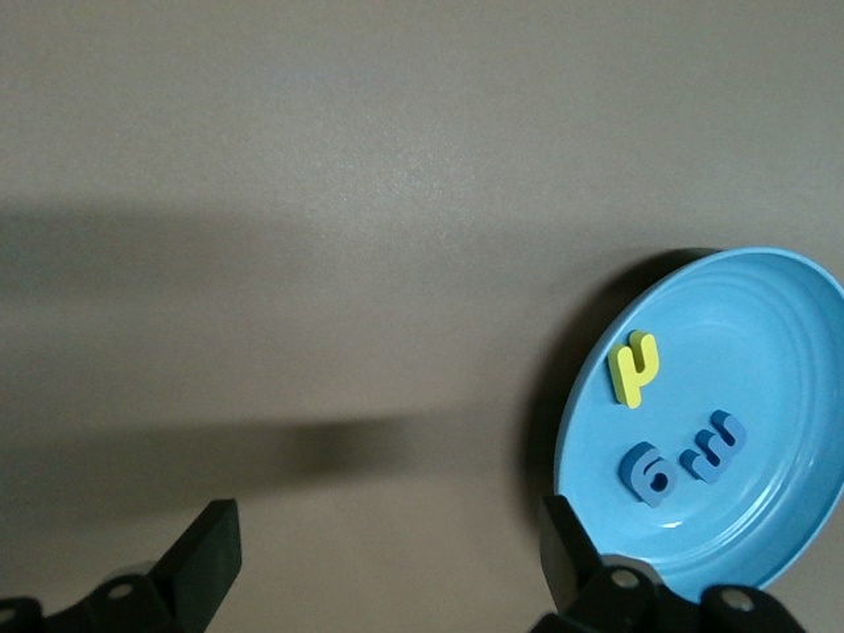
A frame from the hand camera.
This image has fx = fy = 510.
Input: Position of the yellow letter w.r.t. the fingertips, camera axes x right, y down, z forward, in mm.
Output: (114, -37, 86)
